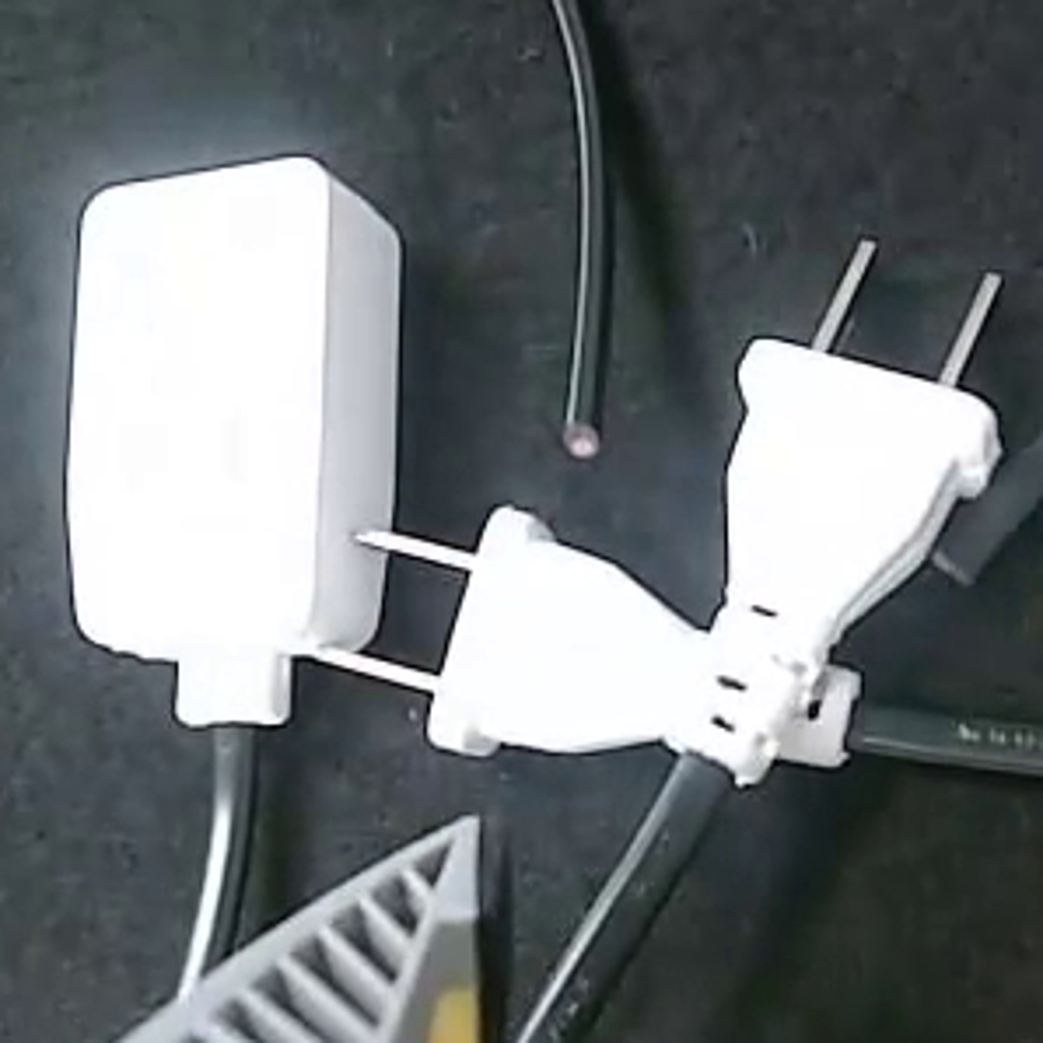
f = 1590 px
1. To drag the white outlet block at pixel x=239, y=418 across to the white two-prong plug at pixel x=579, y=638, does it go up or down in the image?
down
2. Does the white outlet block at pixel x=239, y=418 span more than 2 cm in width?
yes
3. Taking the white outlet block at pixel x=239, y=418 as the fixed target, in which direction, right or left, must the white two-prong plug at pixel x=579, y=638 travel within the frame?
left
